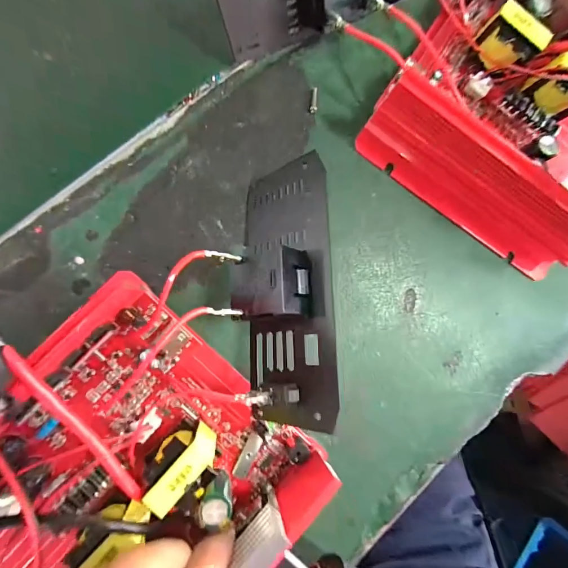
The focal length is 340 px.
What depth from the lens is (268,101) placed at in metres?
0.22

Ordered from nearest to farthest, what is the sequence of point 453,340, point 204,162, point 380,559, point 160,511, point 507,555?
point 160,511, point 204,162, point 453,340, point 380,559, point 507,555

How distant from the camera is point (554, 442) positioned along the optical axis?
828mm

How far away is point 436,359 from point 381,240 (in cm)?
8.8

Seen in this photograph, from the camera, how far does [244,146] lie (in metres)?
0.21

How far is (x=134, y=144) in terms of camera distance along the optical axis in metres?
0.21

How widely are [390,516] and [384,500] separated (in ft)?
0.03

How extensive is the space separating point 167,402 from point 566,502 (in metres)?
1.07

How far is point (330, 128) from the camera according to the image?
225 millimetres

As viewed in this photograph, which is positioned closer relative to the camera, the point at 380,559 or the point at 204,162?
the point at 204,162

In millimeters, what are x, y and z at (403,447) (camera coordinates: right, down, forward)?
(78, 106, 222)

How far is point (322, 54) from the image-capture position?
8.88 inches

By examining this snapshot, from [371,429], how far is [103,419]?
157mm

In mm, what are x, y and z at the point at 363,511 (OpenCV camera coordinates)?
(50, 142, 213)

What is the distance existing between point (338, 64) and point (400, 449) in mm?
257

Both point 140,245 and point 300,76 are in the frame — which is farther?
point 300,76

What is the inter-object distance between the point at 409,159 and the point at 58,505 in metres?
0.27

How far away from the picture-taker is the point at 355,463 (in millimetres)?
215

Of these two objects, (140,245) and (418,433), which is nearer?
(140,245)

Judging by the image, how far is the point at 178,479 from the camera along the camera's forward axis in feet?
0.50

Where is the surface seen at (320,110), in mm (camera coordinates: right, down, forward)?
(24, -114, 225)

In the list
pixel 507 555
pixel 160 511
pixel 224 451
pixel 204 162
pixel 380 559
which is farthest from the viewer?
pixel 507 555

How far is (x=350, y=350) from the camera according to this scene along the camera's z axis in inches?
8.68
